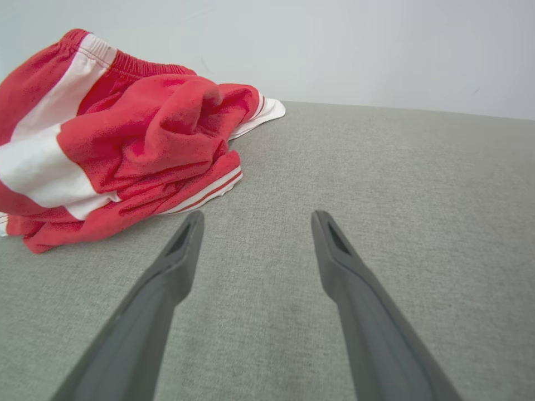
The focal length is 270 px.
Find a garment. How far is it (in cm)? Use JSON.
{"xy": [118, 138], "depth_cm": 17.7}
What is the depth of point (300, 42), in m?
0.539
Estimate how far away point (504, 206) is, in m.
0.214
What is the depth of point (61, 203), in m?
0.185
